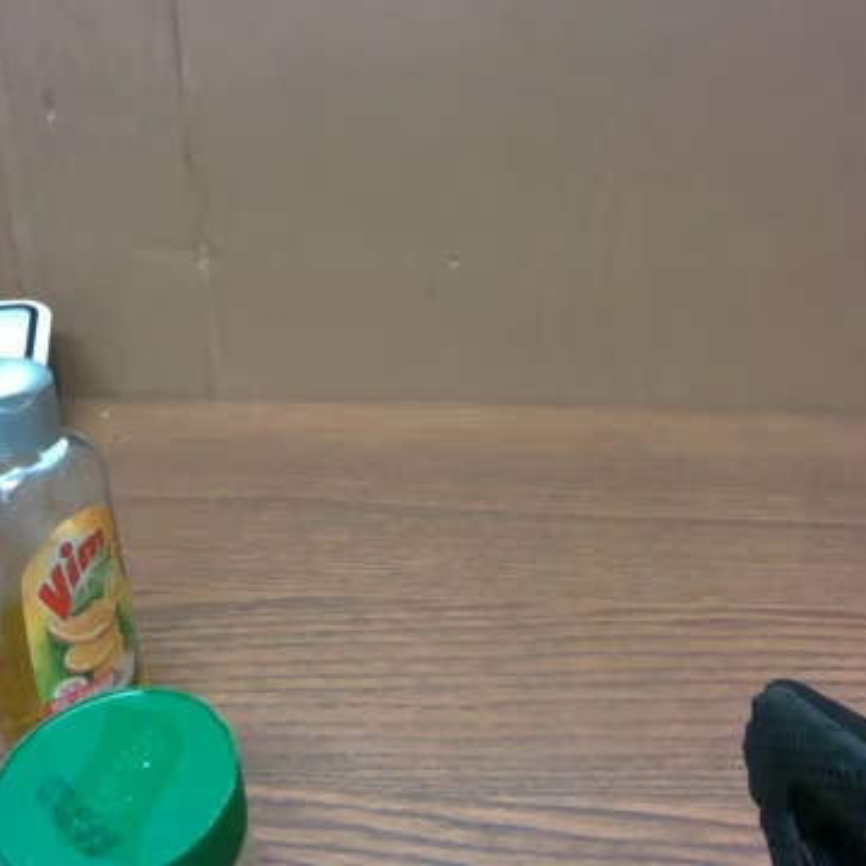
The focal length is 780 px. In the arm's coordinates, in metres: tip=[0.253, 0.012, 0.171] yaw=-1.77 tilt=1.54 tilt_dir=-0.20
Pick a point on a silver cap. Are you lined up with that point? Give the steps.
Silver cap: pixel (6, 388)
Spot straight below the gripper: below the image
Offset right in the image ≈ -0.121 m
Offset up in the image ≈ 0.160 m
Image right, in the arm's axes = (cos(yaw), sin(yaw)) = (cos(-1.77), sin(-1.77)) = (-0.198, -0.980)
Image up, in the arm's axes = (-sin(yaw), cos(yaw)) = (0.980, -0.198)
Move = offset right × image right + offset up × image up = -0.121 × (-0.198, -0.980) + 0.160 × (0.980, -0.198) = (0.181, 0.087) m
New position = tip + move = (0.253, 0.012) + (0.181, 0.087) = (0.434, 0.099) m
Distance to move = √(0.181² + 0.087²) = 0.201 m
Lined up (within 0.02 m)? 0.201 ≥ 0.02, so no
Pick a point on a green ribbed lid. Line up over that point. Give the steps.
Green ribbed lid: pixel (119, 785)
Spot straight below the gripper: below the image
Offset right in the image ≈ -0.069 m
Offset up in the image ≈ 0.073 m
Image right, in the arm's axes = (cos(yaw), sin(yaw)) = (cos(-1.77), sin(-1.77)) = (-0.198, -0.980)
Image up, in the arm's axes = (-sin(yaw), cos(yaw)) = (0.980, -0.198)
Move = offset right × image right + offset up × image up = -0.069 × (-0.198, -0.980) + 0.073 × (0.980, -0.198) = (0.085, 0.053) m
New position = tip + move = (0.253, 0.012) + (0.085, 0.053) = (0.338, 0.065) m
Distance to move = √(0.085² + 0.053²) = 0.100 m
Lined up before moving (within 0.02 m)? 0.100 ≥ 0.02, so no
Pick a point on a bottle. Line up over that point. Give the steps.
Bottle: pixel (32, 515)
Spot straight below the gripper: below the image
Offset right in the image ≈ -0.117 m
Offset up in the image ≈ 0.151 m
Image right, in the arm's axes = (cos(yaw), sin(yaw)) = (cos(-1.77), sin(-1.77)) = (-0.198, -0.980)
Image up, in the arm's axes = (-sin(yaw), cos(yaw)) = (0.980, -0.198)
Move = offset right × image right + offset up × image up = -0.117 × (-0.198, -0.980) + 0.151 × (0.980, -0.198) = (0.171, 0.085) m
New position = tip + move = (0.253, 0.012) + (0.171, 0.085) = (0.424, 0.097) m
Distance to move = √(0.171² + 0.085²) = 0.191 m
Lined up before moving (within 0.02 m)? 0.191 ≥ 0.02, so no
